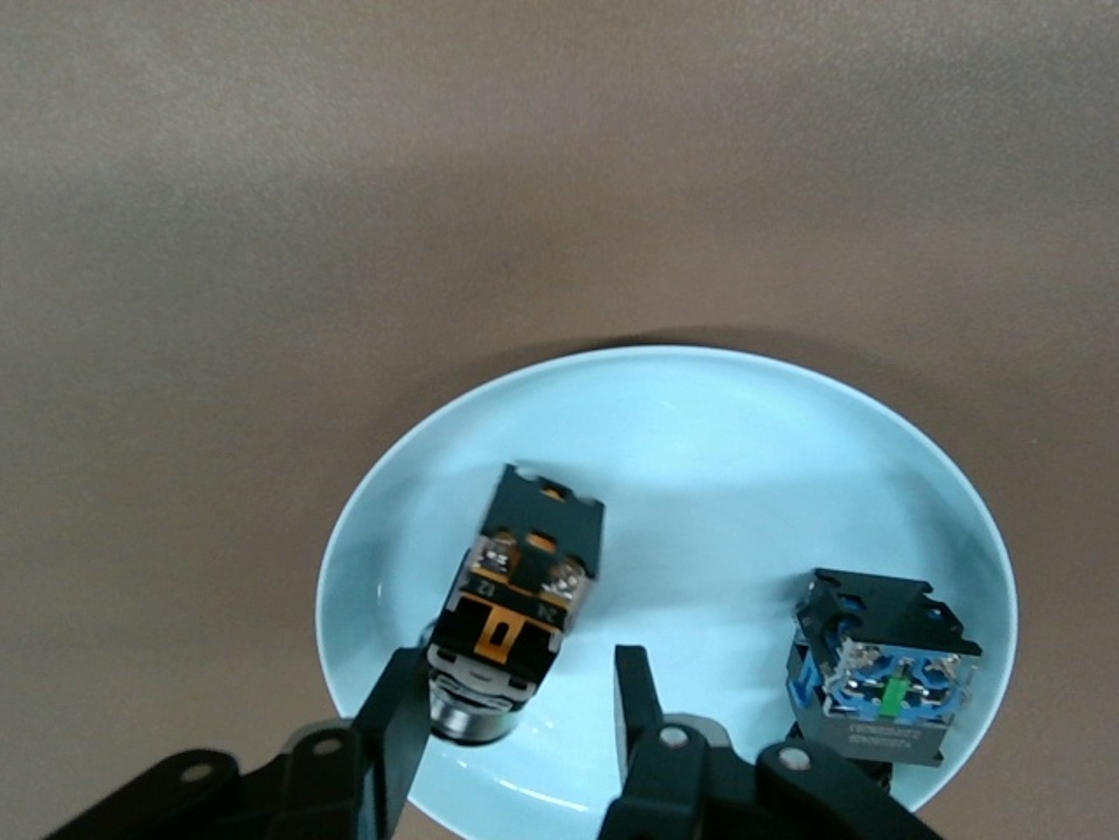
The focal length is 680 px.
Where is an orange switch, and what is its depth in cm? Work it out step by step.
Pixel: (516, 604)
Opposite edges: (451, 740), (566, 487)
Size in the image = √((566 - 451)² + (740 - 487)²) = 278 px
Actual size ≈ 6.8 cm
Distance = focal length × actual size / size in the image = 680 × 6.8 / 278 = 16.6 cm
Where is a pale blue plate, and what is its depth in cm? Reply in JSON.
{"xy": [700, 455], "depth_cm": 17.1}
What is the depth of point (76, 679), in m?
0.226
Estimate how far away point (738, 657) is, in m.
0.197
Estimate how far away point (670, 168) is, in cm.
14.8
